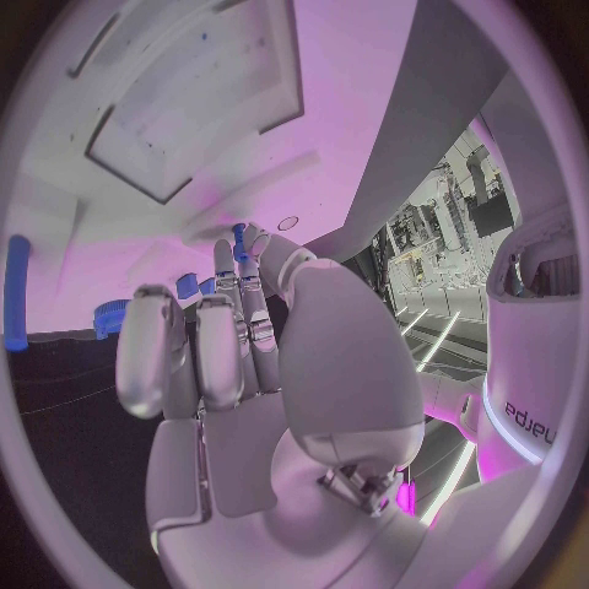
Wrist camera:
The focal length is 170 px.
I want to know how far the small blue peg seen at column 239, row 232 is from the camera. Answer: Its depth is about 4.8 inches.
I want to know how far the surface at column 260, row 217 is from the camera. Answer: Its depth is about 5.2 inches.
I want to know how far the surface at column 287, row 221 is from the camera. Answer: Its depth is about 6.2 inches.
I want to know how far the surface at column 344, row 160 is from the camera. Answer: Its depth is about 4.3 inches.
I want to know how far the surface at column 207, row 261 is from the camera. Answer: Its depth is about 6.2 inches.
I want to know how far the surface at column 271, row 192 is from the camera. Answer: Its depth is about 4.3 inches.
